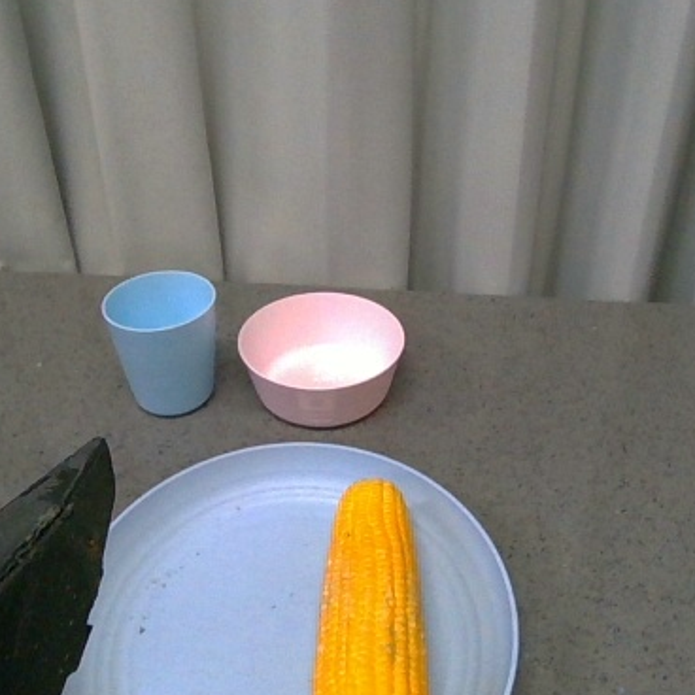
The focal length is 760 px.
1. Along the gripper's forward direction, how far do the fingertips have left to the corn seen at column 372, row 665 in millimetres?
Roughly 121 mm.
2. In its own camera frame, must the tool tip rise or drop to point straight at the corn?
Down.
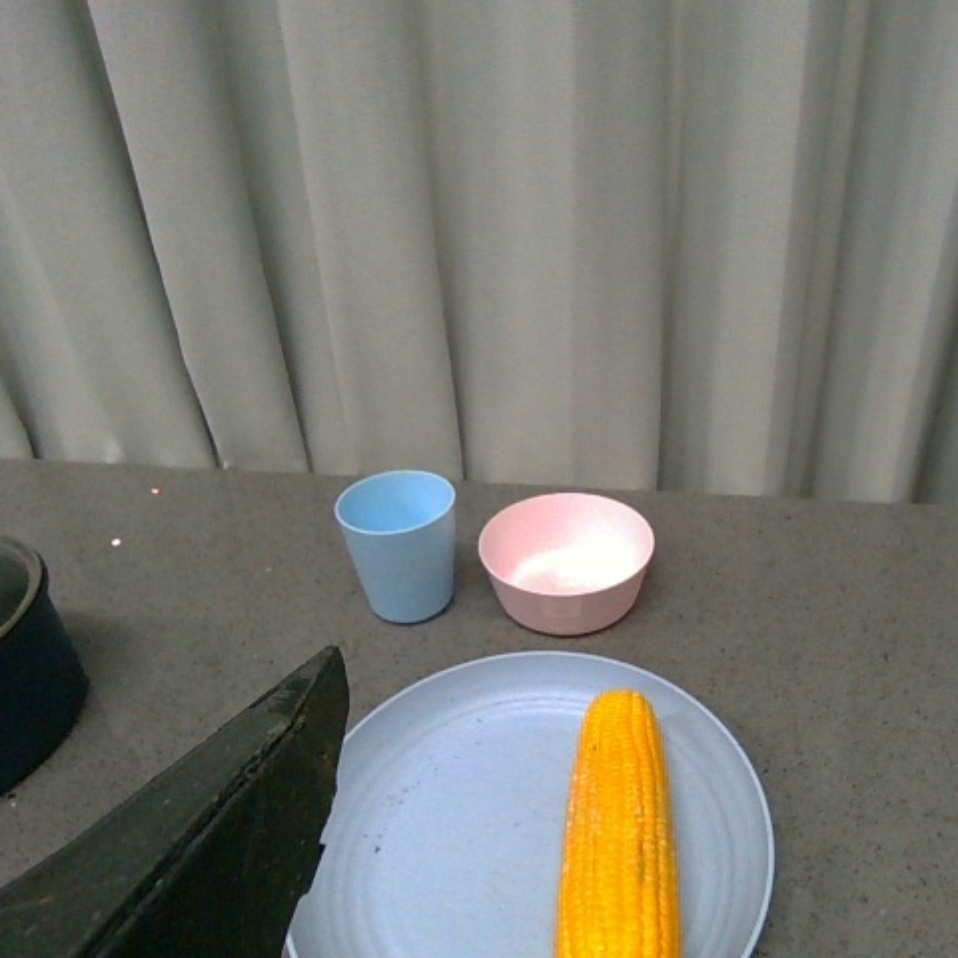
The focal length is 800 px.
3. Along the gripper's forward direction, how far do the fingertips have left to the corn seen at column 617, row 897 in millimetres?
Roughly 116 mm.
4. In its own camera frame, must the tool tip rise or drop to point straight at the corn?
Down.
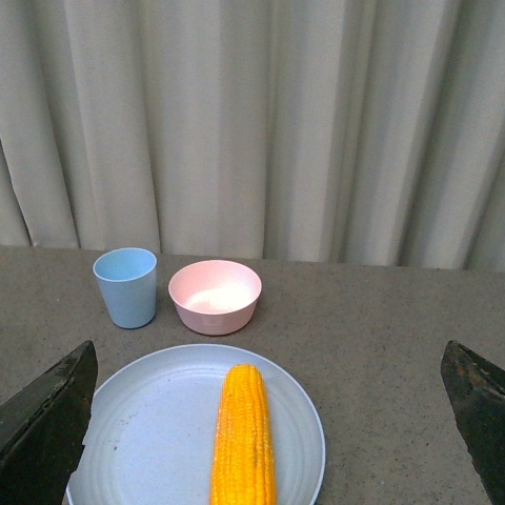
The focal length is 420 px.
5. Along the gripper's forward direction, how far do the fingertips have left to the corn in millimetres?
Roughly 123 mm.
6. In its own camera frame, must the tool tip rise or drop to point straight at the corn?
Down.
